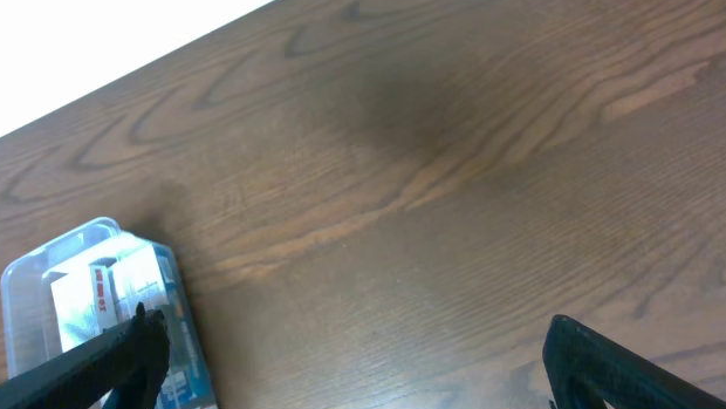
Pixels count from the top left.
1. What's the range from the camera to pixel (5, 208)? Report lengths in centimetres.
51.1 cm.
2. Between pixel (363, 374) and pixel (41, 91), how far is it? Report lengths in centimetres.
56.4 cm.
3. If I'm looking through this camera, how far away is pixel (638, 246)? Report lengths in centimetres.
35.9 cm.
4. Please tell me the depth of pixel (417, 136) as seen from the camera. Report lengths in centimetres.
42.9 cm.
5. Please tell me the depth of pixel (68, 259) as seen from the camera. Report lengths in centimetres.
38.7 cm.
